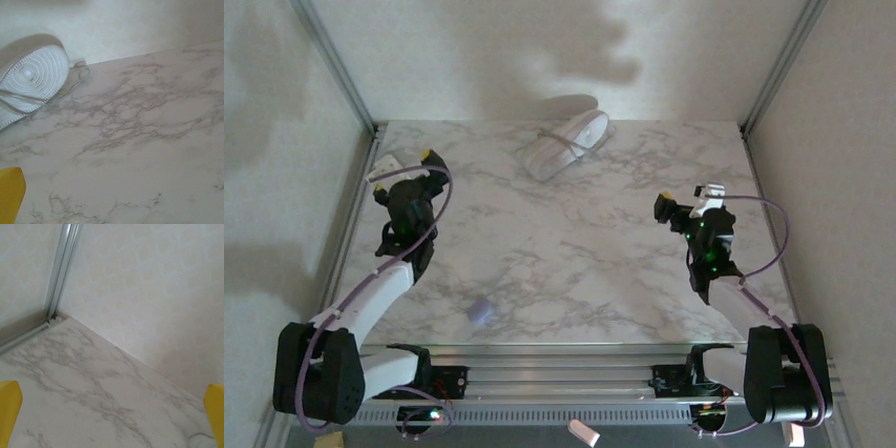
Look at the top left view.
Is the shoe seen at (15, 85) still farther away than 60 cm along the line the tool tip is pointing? No
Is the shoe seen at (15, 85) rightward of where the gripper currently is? No
